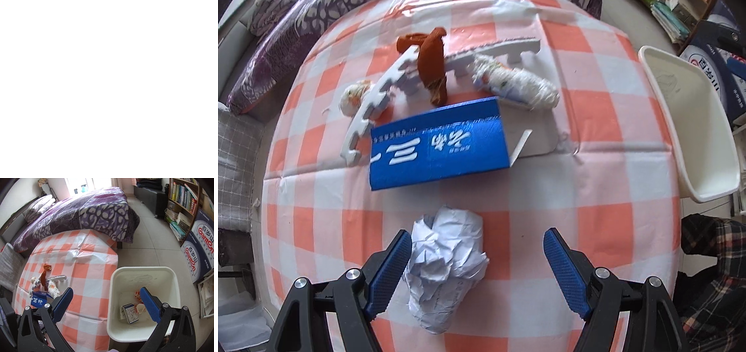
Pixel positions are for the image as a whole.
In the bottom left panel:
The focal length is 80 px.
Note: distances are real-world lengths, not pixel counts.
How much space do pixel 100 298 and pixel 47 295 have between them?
18.2cm

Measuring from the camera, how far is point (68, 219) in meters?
0.41

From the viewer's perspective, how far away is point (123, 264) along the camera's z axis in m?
0.56

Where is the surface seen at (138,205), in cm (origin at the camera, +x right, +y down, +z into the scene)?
(57.1, -110.7, 114.0)

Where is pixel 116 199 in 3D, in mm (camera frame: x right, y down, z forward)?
(61, -427, 405)

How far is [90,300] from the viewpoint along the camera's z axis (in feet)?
0.71

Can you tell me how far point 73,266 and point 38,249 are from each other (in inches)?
15.09

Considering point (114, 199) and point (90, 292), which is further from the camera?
point (114, 199)

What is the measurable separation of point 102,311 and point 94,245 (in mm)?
260

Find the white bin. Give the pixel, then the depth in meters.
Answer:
(112, 285), 0.229 meters

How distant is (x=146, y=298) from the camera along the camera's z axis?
87mm

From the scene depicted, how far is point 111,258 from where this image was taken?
290 millimetres

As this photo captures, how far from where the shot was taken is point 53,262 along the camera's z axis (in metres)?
0.32

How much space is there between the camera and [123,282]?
0.32m

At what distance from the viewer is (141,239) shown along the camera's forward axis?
66.0 cm

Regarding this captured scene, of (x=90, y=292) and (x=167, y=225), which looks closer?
(x=90, y=292)

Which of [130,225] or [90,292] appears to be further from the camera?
[130,225]

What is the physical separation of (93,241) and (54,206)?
1.50 metres
